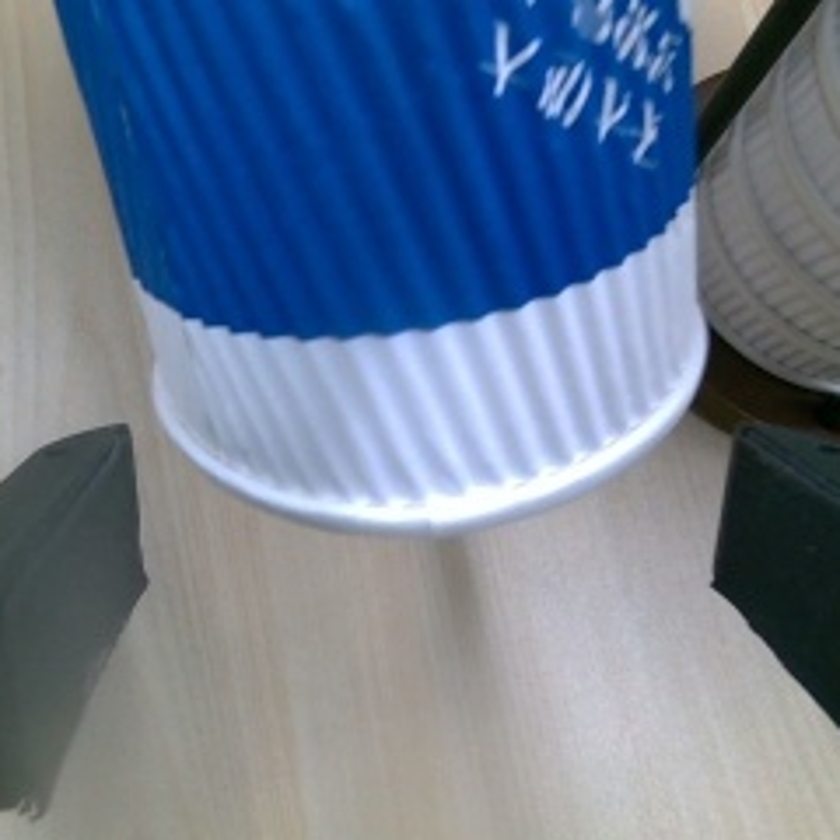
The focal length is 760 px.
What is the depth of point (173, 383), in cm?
8.8
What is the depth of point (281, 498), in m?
0.083
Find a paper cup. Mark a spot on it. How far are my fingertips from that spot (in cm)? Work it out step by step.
Where the fingertips would meet: at (419, 463), depth ≈ 11.2 cm
Paper cup: at (404, 166), depth ≈ 6.1 cm
Forward = object depth - fingertip depth = 6.1 - 11.2 = -5.1 cm
Right of the fingertips ≈ -0.5 cm
Down from the fingertips ≈ -2.7 cm
Total distance = √(forward² + right² + down²) = √((-5.1)² + (-0.5)² + (-2.7)²) = 5.8 cm
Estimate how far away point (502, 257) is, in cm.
6.6
